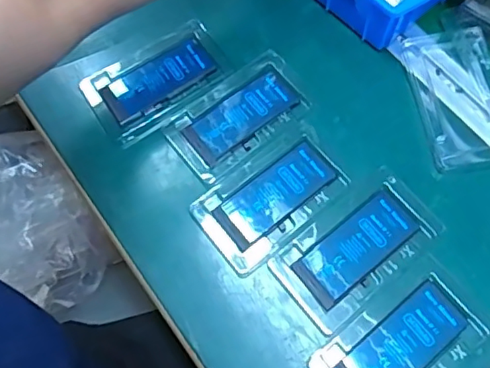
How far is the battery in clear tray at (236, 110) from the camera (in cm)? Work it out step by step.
Edges: (181, 158), (291, 73)
Physical size ≈ 12.4 cm
Size in pixels = √((291 - 181)² + (158 - 73)²) = 139 px
Focal length ≈ 530 px
Distance from the camera = focal length × physical size / size in pixels = 530 × 12.4 / 139 = 47.3 cm
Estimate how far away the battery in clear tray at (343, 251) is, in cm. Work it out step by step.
Edges: (294, 301), (412, 193)
Physical size ≈ 12.6 cm
Size in pixels = √((412 - 294)² + (301 - 193)²) = 160 px
Distance from the camera = focal length × physical size / size in pixels = 530 × 12.6 / 160 = 41.7 cm
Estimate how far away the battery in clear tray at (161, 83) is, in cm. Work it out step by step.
Edges: (96, 117), (218, 46)
Physical size ≈ 13.0 cm
Size in pixels = √((218 - 96)² + (117 - 46)²) = 141 px
Distance from the camera = focal length × physical size / size in pixels = 530 × 13.0 / 141 = 48.9 cm
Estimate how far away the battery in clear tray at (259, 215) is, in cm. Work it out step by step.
Edges: (214, 245), (318, 149)
Physical size ≈ 11.7 cm
Size in pixels = √((318 - 214)² + (245 - 149)²) = 142 px
Distance from the camera = focal length × physical size / size in pixels = 530 × 11.7 / 142 = 43.7 cm
